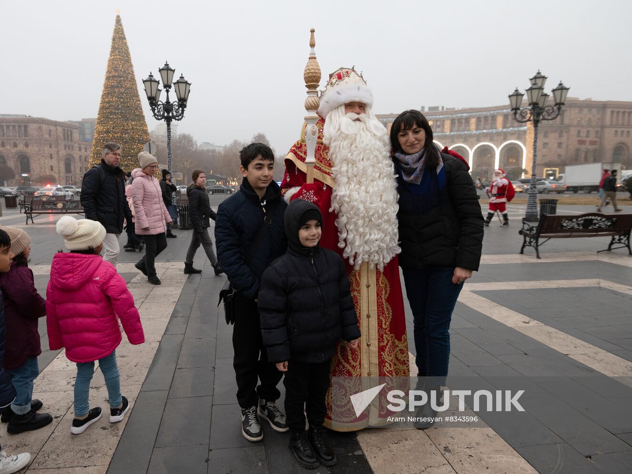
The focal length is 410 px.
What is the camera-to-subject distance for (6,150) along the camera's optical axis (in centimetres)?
7904

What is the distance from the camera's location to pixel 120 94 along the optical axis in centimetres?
2361

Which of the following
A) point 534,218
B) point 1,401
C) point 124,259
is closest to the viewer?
point 1,401

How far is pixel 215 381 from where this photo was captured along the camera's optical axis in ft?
10.4

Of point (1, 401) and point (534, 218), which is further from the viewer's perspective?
point (534, 218)

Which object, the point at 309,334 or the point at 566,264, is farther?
the point at 566,264

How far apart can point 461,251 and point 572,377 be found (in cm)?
169

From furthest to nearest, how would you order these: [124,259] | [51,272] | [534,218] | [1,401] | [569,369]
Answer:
1. [534,218]
2. [124,259]
3. [569,369]
4. [51,272]
5. [1,401]

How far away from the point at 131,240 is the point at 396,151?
26.9 feet

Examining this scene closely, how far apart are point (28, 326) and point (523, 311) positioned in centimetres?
482

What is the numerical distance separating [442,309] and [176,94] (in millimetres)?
12461

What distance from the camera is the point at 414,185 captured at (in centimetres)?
248

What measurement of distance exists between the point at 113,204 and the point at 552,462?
5342 millimetres

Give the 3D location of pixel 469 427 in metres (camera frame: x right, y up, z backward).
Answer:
(0.97, -1.21, -2.57)

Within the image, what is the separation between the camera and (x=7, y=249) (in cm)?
219

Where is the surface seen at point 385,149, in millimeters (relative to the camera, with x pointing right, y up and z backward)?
(414, 523, -2423)

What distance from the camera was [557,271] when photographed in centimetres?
681

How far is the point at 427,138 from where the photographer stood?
8.06 ft

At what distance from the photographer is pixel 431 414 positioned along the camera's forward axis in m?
2.59

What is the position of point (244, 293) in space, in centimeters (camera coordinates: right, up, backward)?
(-40, -32, -228)

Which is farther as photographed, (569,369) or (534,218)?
(534,218)

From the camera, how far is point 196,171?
694cm

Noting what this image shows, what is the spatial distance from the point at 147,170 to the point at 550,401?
5627 millimetres
